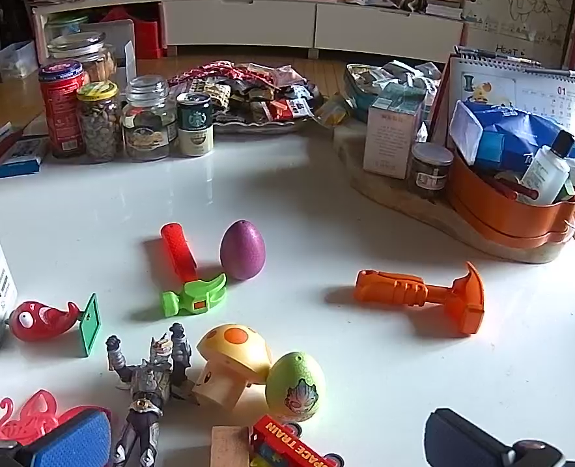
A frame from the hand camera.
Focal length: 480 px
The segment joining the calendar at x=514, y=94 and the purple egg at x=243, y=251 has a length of 47 centimeters.
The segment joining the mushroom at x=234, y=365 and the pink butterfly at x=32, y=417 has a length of 18 centimeters.
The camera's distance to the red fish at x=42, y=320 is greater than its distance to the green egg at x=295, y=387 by 7 centimeters.
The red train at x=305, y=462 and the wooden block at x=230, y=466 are 5 centimeters apart.
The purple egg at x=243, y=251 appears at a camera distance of 50 centimeters.
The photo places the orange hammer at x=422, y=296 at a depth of 49 centimeters.
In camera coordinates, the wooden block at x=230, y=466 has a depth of 32 centimeters.
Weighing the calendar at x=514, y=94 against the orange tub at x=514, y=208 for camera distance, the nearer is the orange tub.
